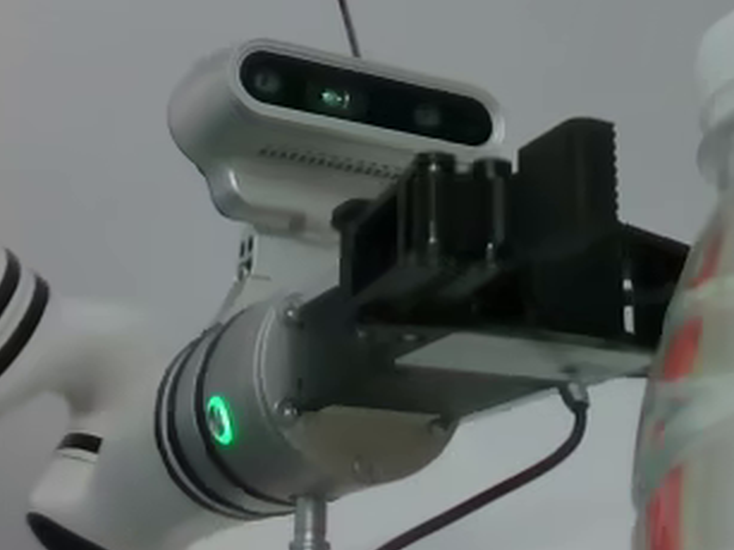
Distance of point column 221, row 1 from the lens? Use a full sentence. From the lens, point column 221, row 1 is about 31.1 inches away.
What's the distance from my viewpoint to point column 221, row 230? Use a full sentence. By my estimate, point column 221, row 230 is 32.2 inches from the camera.
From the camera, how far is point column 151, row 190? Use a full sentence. The z-distance from the camera to point column 151, row 190 is 31.8 inches.
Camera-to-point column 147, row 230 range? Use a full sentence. The depth at point column 147, row 230 is 32.0 inches.
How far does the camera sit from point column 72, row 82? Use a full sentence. Point column 72, row 82 appears at a camera distance of 31.1 inches.
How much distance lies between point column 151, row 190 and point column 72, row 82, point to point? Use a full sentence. Between point column 151, row 190 and point column 72, row 82, the distance is 2.8 inches.
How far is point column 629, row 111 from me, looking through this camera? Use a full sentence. From the lens, point column 629, row 111 is about 32.6 inches away.
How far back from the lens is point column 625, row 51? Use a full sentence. The z-distance from the camera to point column 625, row 51 is 32.2 inches.
